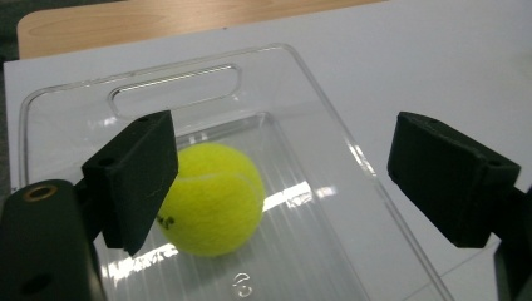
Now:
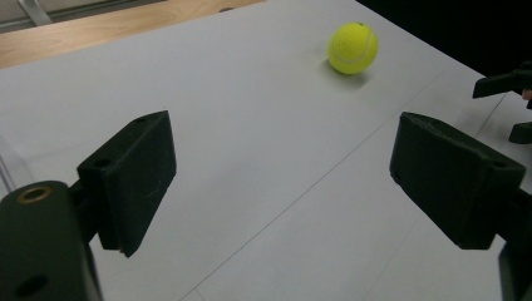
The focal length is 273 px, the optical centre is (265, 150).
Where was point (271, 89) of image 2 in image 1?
[486, 95]
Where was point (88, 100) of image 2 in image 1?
[316, 70]
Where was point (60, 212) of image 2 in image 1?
on the gripper
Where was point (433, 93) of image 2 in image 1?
out of view
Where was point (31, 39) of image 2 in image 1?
out of view
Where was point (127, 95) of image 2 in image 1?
[348, 72]
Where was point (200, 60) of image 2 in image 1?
[410, 47]
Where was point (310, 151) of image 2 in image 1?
out of view
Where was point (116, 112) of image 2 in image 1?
[341, 87]
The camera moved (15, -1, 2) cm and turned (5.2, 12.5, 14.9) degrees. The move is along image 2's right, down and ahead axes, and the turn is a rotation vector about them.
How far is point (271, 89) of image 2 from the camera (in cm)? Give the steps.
Same point in image 1: (486, 95)
Lens distortion: small
Corrected for the turn = (486, 95) rotated by (-5.2, -12.5, -14.9) degrees = (384, 86)
Disparity in x = 384 − 271 = 113 px
Pixels from centre = 384 − 265 = 119 px
Depth = (focal length × move right − pixels from centre × move ahead) ÷ disparity = (273 × 15 − 119 × 2) ÷ 113 = (4095 − 238) ÷ 113 = 3857 ÷ 113 = 34.1 cm
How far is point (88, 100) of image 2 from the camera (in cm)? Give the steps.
Same point in image 1: (316, 70)
Lens distortion: small
Corrected for the turn = (316, 70) rotated by (-5.2, -12.5, -14.9) degrees = (238, 94)
Disparity in x = 238 − 88 = 150 px
Pixels from centre = 238 − 265 = -27 px
Depth = (focal length × move right − pixels from centre × move ahead) ÷ disparity = (273 × 15 − (-27) × 2) ÷ 150 = (4095 − (-54)) ÷ 150 = 4149 ÷ 150 = 27.7 cm
